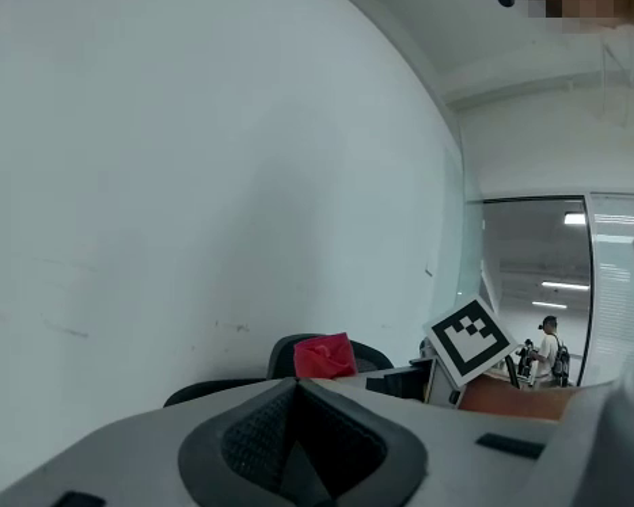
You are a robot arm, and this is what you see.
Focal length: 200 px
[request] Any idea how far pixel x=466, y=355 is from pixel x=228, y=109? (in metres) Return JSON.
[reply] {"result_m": 0.525}
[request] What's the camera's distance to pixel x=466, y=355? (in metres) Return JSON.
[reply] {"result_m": 0.142}
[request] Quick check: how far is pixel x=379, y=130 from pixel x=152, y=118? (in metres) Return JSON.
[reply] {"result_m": 0.688}
